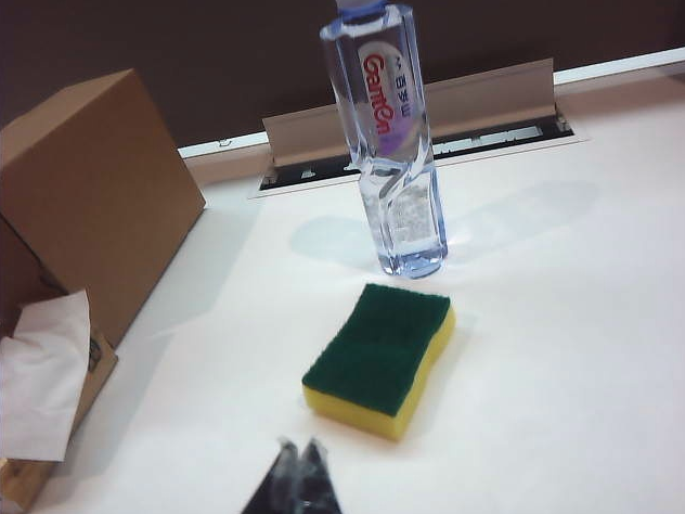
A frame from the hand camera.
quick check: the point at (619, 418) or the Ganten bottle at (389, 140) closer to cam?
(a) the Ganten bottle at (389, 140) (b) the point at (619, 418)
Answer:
b
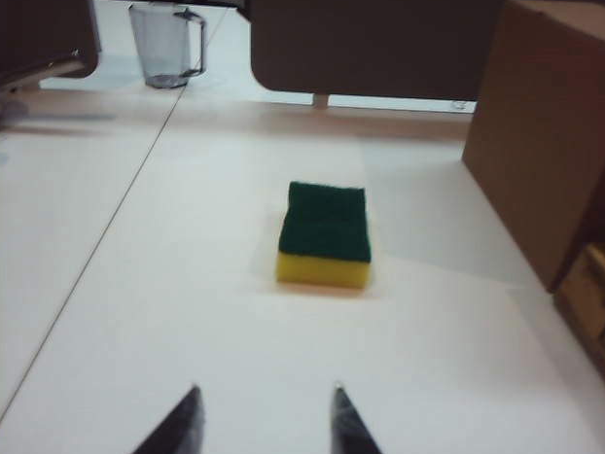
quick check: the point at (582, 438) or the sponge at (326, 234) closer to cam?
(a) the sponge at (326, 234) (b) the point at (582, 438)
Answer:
b
